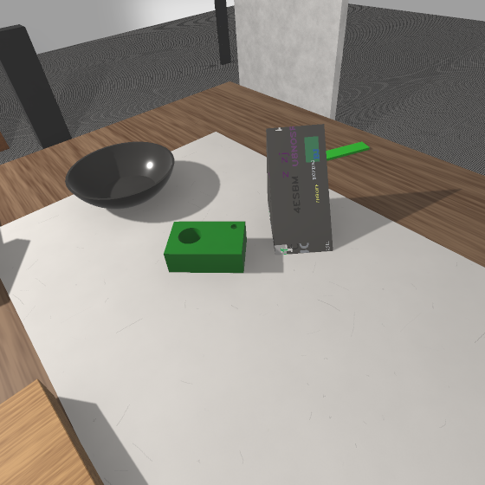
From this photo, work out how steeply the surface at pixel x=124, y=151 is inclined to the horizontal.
Around 62 deg
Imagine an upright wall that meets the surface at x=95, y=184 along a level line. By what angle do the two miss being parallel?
Around 50 deg
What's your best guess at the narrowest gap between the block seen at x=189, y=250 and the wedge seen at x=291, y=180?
Around 0.028m
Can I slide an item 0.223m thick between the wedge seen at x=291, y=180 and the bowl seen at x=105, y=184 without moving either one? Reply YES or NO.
NO
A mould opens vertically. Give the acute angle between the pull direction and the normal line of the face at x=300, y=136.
Around 48 deg
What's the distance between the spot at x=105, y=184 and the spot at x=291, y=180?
Around 0.258m
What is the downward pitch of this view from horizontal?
Around 43 deg
